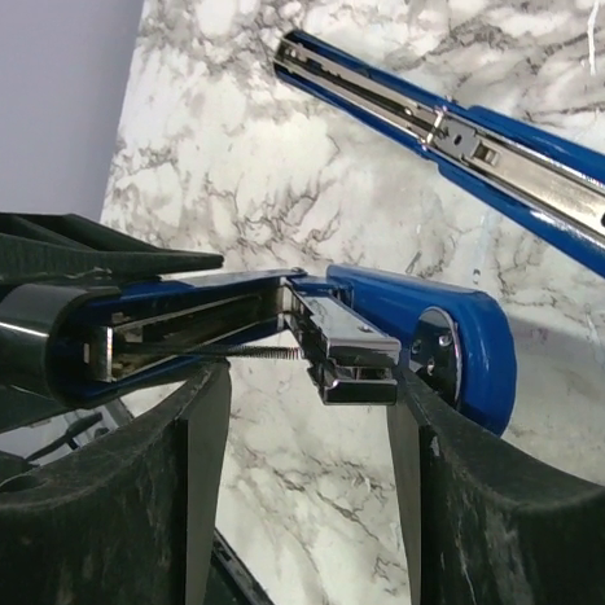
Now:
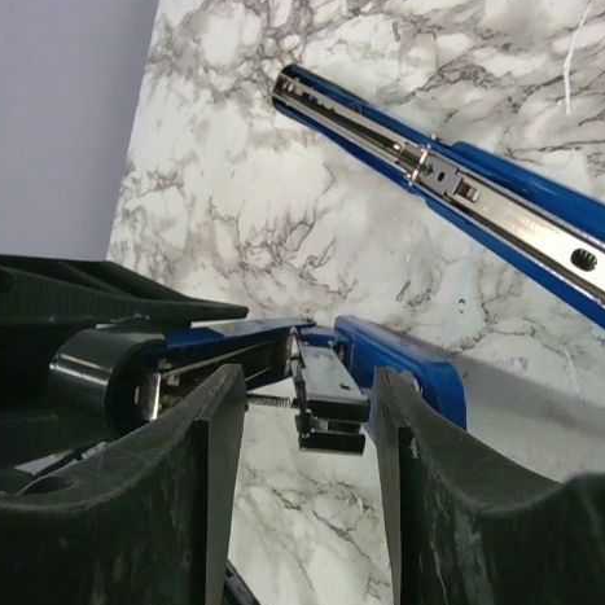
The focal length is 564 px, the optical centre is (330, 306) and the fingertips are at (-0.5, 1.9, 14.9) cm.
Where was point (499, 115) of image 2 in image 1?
[517, 78]
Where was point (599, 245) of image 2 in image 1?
out of view
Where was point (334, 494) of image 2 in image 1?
[340, 474]
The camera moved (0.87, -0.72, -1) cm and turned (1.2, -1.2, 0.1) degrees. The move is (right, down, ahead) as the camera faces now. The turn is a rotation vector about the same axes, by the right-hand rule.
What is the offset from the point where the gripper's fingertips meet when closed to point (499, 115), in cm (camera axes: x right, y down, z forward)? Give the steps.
Same point in image 1: (517, 78)
Lens distortion: small
Without the rotation = (517, 78) rotated by (-1.2, 1.2, -0.1) degrees = (528, 90)
Shift in x = 528 - 499 = 29 px
Pixels from centre = 528 - 330 = 198 px
Depth = (focal length * move right - pixels from centre * move ahead) / shift = (564 * 0.87 - 198 * (-1)) / 29 = (490.68 - (-198)) / 29 = 688.68 / 29 = 23.7 cm
Right of the camera = (x - centre x) * depth / focal length = (499 - 330) * 23.7 / 564 = 7.1 cm
Down from the camera = (y - centre y) * depth / focal length = (115 - 306) * 23.7 / 564 = -8.0 cm
Offset = (right, down, depth) - fingertips = (7.1, -8.0, 23.7) - (-0.5, 1.9, 14.9) = (7.6, -9.9, 8.8) cm
Is that point where the fingertips would close? no
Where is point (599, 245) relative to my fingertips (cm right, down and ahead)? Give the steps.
Same point in image 1: out of view, so can't triangulate
Depth by eye ≈ 16.7 cm
Right of the camera = (x - centre x) * depth / focal length = (599 - 330) * 16.7 / 564 = 8.0 cm
Down from the camera = (y - centre y) * depth / focal length = (245 - 306) * 16.7 / 564 = -1.8 cm
Offset = (right, down, depth) - fingertips = (8.0, -1.8, 16.7) - (-0.5, 1.9, 14.9) = (8.5, -3.7, 1.8) cm
Is that point where the fingertips would close? no
